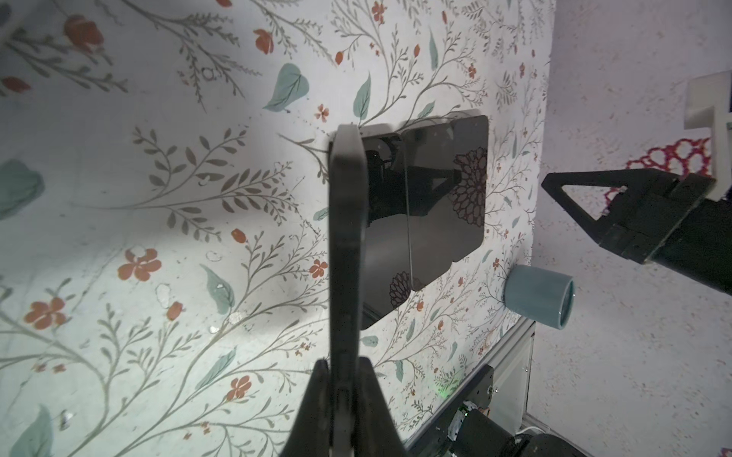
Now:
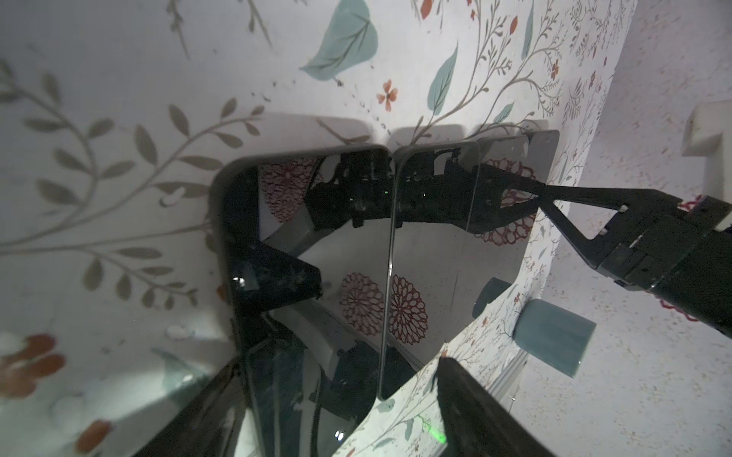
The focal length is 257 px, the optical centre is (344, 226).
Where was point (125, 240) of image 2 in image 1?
[184, 203]
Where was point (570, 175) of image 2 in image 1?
[527, 150]
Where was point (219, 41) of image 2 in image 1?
[219, 102]
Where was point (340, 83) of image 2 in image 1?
[288, 111]
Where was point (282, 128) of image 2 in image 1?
[257, 140]
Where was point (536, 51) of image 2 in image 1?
[446, 62]
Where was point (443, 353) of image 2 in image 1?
[419, 304]
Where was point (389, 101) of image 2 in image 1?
[324, 116]
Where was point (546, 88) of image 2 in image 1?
[467, 86]
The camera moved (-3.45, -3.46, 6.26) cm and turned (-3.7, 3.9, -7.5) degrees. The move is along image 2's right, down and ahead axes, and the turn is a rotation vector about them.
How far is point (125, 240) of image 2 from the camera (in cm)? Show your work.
In image 1: (184, 203)
Lens distortion: small
Corrected for the turn = (184, 203) rotated by (3.7, -3.9, 7.5) degrees = (163, 162)
Parallax in y = 162 - 240 = -78 px
Pixels from centre = 162 - 226 = -64 px
Depth = (focal length * move down - pixels from centre * move ahead) / parallax = (257 * (-3.46) - (-64) * 6.26) / (-78) = (-889.22 - (-400.64)) / (-78) = -488.58 / (-78) = 6.3 cm
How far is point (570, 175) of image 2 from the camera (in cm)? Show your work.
In image 1: (527, 150)
Lens distortion: small
Corrected for the turn = (527, 150) rotated by (3.7, -3.9, 7.5) degrees = (514, 159)
Parallax in x = 514 - 570 = -56 px
Pixels from centre = 514 - 344 = 170 px
Depth = (focal length * move right - pixels from centre * move ahead) / parallax = (257 * (-3.45) - 170 * 6.26) / (-56) = (-886.65 - 1064.2) / (-56) = -1950.85 / (-56) = 34.8 cm
